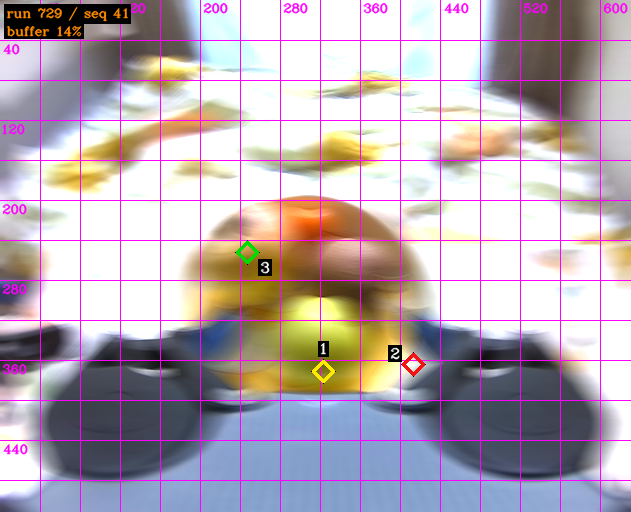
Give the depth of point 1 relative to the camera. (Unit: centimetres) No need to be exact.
14
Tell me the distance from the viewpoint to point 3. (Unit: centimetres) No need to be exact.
17
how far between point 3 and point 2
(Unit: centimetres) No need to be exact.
12
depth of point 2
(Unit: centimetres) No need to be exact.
15
